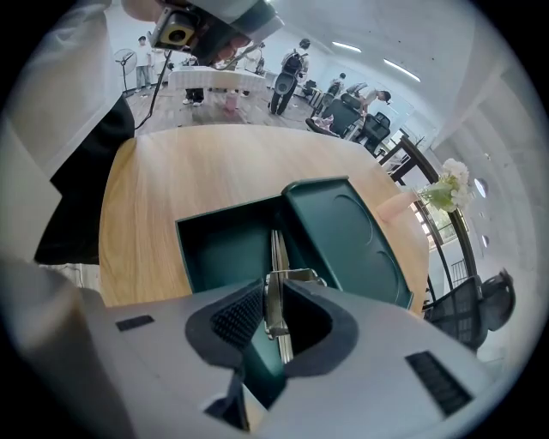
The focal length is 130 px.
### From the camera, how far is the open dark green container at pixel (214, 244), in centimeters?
16 centimeters

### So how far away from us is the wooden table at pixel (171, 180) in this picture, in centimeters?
18 centimeters

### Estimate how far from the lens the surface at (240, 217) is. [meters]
0.16 meters

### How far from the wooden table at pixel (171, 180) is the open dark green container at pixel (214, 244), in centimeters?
14 centimeters

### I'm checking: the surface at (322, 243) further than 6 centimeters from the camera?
Yes

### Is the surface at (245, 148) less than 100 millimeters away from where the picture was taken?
No

